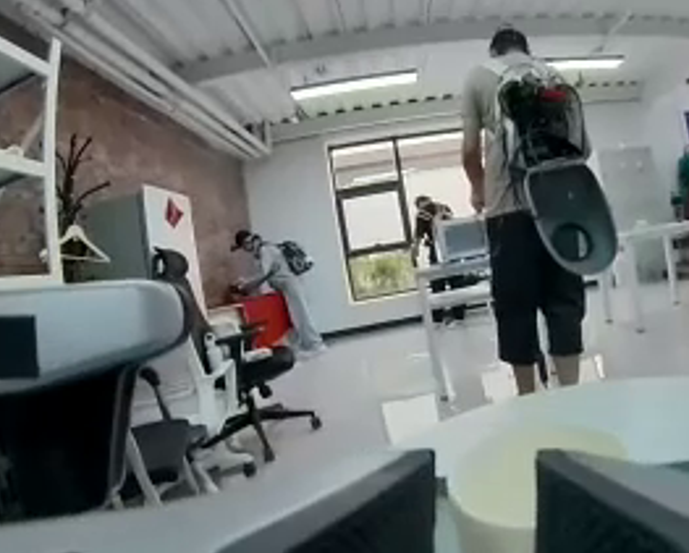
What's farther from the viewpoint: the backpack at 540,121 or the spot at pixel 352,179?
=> The spot at pixel 352,179
